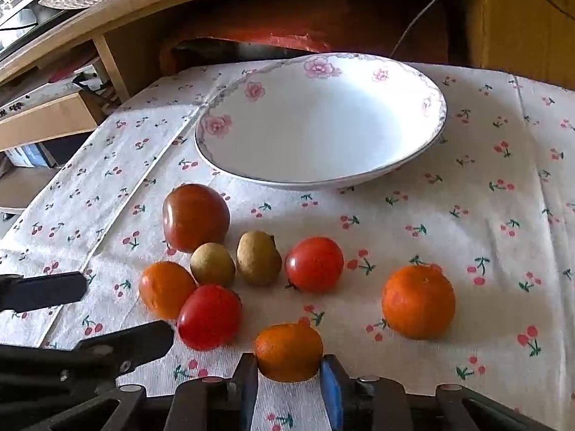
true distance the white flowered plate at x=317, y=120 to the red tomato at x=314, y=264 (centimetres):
15
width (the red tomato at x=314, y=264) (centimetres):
3
